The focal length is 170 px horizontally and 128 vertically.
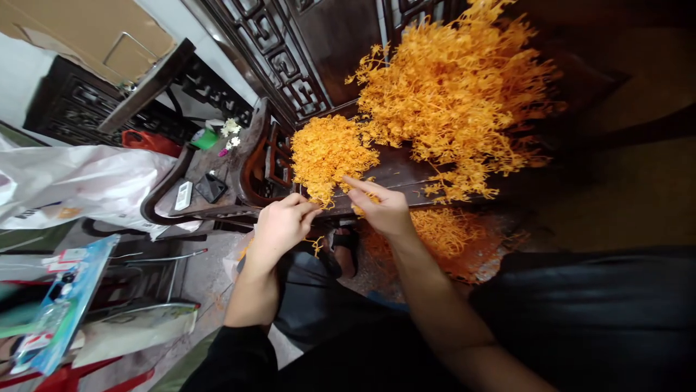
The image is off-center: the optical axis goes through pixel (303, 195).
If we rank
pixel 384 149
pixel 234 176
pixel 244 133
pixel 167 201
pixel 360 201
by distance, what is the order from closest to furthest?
pixel 360 201
pixel 234 176
pixel 384 149
pixel 244 133
pixel 167 201

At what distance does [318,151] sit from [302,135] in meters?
0.124

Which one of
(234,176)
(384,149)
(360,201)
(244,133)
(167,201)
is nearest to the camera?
(360,201)

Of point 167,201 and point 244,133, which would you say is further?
point 167,201

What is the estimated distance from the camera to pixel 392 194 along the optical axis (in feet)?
0.814

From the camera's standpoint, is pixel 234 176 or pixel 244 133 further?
pixel 244 133

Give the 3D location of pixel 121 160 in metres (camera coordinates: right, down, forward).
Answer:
(-0.625, -0.160, 0.584)

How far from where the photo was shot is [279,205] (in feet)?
0.816

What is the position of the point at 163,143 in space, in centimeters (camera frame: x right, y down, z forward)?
(-63.8, -31.5, 77.1)

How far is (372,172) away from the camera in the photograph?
1.637ft

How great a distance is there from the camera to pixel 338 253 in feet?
2.172

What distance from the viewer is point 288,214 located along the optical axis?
0.241 meters

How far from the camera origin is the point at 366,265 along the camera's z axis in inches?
27.14

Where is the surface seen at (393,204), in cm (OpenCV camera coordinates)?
(12.7, 1.5, 24.3)

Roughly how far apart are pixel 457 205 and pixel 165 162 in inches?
41.99

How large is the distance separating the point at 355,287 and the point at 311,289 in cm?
44.2

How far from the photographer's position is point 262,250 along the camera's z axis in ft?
0.793

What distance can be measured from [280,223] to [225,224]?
67.2 cm

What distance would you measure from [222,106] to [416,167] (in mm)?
606

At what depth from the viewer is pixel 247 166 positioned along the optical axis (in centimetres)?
40.4

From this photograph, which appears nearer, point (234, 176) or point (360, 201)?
point (360, 201)

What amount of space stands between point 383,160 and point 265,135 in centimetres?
36.0

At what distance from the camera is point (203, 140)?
0.687 meters
